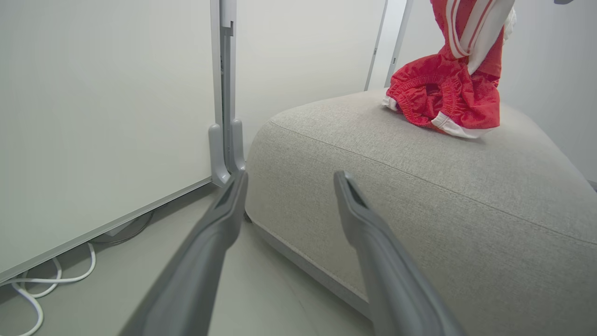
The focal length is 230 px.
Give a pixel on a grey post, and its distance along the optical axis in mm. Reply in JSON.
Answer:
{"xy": [226, 93], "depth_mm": 632}

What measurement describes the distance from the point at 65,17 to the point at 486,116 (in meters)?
0.640

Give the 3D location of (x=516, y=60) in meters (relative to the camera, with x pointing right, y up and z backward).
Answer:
(0.916, 0.418, -0.916)

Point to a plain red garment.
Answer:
(438, 101)

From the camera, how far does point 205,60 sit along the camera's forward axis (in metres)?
0.543

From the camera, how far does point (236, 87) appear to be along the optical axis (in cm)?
65.0

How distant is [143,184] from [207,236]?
0.564m

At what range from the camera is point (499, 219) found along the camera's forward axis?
0.238m

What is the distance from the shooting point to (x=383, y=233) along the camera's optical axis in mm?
69

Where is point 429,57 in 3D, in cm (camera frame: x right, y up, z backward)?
(22.2, 17.4, -38.0)

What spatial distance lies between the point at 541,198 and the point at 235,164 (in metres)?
0.682

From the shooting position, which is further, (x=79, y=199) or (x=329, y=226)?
(x=79, y=199)

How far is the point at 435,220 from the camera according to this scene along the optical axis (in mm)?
265

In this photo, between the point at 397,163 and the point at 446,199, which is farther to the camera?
the point at 397,163

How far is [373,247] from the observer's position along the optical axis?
65 millimetres

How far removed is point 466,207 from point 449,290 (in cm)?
10.5

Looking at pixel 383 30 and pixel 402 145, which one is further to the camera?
pixel 383 30

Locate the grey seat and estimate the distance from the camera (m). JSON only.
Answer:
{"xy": [419, 195], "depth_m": 0.278}

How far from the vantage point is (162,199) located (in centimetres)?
57.9

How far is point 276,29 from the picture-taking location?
68.5 cm
